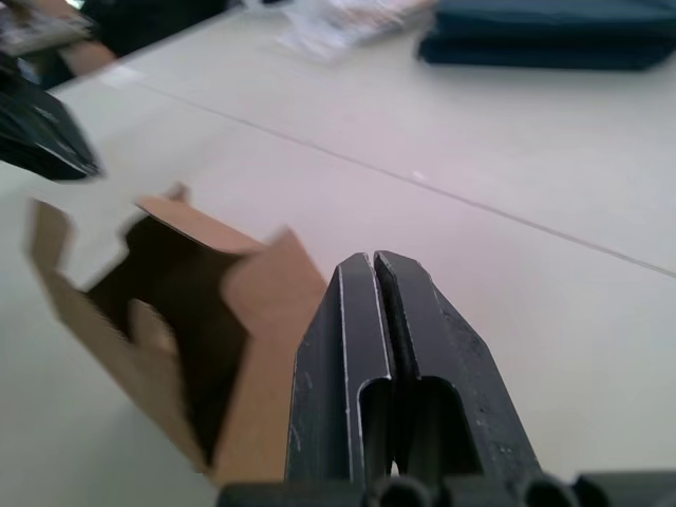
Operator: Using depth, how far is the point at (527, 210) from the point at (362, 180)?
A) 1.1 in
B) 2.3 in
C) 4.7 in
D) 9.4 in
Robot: C) 4.7 in
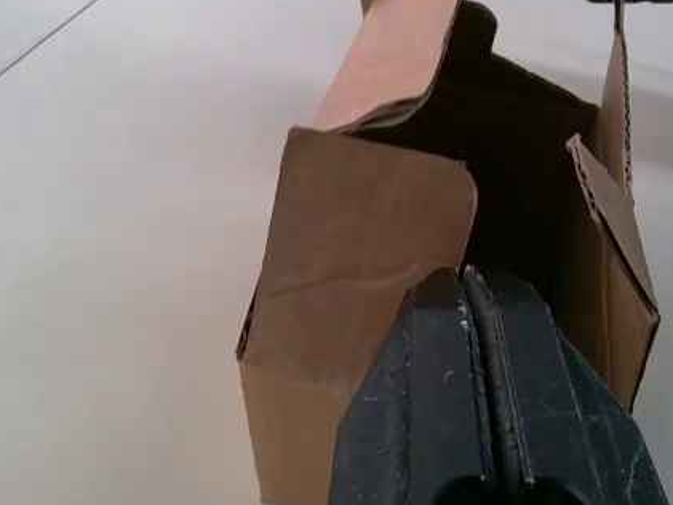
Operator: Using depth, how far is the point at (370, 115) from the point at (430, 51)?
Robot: 0.7 in
